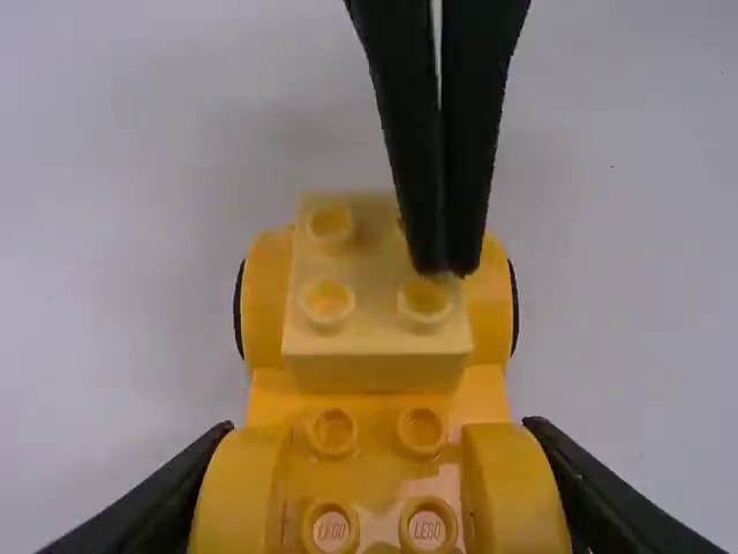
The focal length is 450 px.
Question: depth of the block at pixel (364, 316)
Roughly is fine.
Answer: Maybe 3 in.

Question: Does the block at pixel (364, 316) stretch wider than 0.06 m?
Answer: no

